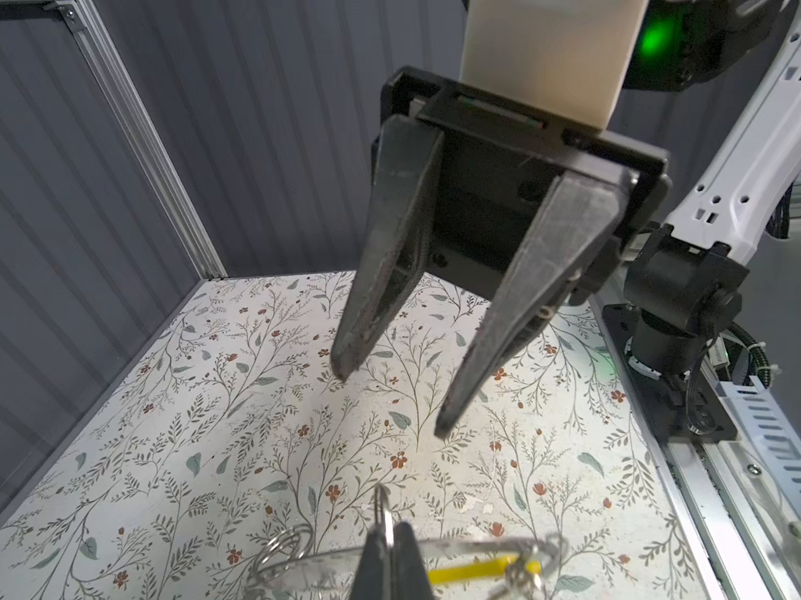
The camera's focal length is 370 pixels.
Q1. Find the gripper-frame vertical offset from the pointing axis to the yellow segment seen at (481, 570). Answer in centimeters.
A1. down by 21.3 cm

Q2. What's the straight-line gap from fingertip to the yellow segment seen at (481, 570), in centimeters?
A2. 26.2 cm

